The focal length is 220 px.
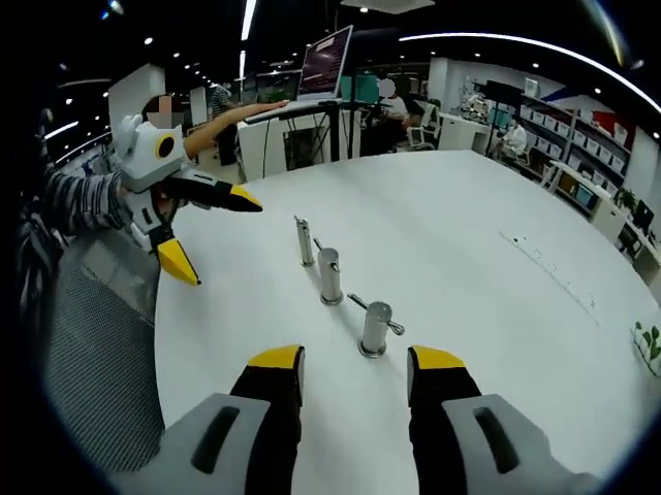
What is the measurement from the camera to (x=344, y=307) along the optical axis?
0.233 metres

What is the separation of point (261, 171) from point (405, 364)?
202.9 cm

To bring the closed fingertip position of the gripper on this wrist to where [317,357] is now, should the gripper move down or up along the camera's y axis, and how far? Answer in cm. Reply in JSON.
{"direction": "down", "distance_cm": 3.7}

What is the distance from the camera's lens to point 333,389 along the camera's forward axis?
0.165 meters

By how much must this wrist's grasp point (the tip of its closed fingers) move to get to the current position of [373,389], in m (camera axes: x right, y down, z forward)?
(0.022, 0.059, 0.039)

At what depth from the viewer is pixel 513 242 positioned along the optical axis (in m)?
0.319

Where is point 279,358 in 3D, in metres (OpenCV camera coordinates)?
(-0.030, 0.050, 0.091)

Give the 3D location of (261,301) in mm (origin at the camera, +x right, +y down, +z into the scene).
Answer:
(-94, 57, 237)

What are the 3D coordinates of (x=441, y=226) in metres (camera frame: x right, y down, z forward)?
(0.169, -0.045, 0.351)

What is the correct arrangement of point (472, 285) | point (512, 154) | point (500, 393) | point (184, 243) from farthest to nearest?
point (512, 154)
point (184, 243)
point (472, 285)
point (500, 393)

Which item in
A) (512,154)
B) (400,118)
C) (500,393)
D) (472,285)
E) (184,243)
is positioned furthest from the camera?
(512,154)

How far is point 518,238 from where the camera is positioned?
0.329 meters

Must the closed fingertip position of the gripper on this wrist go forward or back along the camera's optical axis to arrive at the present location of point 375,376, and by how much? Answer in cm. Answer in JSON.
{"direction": "forward", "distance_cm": 4.8}

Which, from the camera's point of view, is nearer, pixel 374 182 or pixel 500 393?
pixel 500 393

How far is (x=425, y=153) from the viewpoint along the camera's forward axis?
0.708m

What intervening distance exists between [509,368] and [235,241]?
41.0 centimetres

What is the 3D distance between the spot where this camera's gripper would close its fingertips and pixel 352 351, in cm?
7.6

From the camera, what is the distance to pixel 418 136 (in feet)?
7.194

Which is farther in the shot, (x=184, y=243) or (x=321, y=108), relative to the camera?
(x=321, y=108)

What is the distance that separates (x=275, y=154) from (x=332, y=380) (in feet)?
6.442

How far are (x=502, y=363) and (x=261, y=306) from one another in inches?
10.86

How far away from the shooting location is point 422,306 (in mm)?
230

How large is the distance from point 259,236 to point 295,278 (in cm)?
11.4

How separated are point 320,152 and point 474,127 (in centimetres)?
250.2

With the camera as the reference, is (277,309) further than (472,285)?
No

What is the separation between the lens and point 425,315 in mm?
222

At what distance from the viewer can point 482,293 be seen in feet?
0.783
